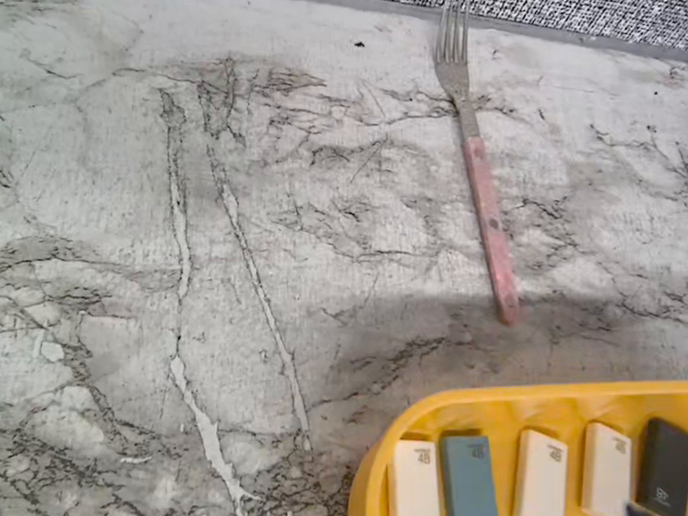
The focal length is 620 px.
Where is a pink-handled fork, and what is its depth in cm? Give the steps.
Location: (450, 48)
Edges: (443, 7), (504, 323)
Span in the image = sqrt((504 - 443)**2 + (323 - 7)**2) = 322 px
Actual span ~ 20.8 cm
Distance from the camera = focal length * actual span / span in the image = 620 * 20.8 / 322 = 40.0 cm
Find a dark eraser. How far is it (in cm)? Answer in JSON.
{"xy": [666, 470], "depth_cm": 34.2}
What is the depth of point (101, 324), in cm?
31.5
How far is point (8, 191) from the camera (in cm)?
33.0
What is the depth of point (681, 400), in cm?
31.8
